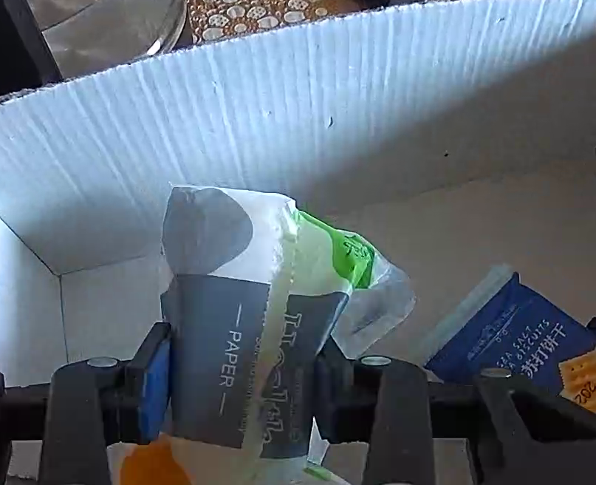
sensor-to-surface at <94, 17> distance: 9 inches
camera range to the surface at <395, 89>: 7 inches
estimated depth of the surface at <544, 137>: 9 inches
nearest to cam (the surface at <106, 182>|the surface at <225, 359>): the surface at <225, 359>
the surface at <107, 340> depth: 9 inches
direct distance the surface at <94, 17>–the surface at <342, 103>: 5 inches
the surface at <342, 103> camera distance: 7 inches
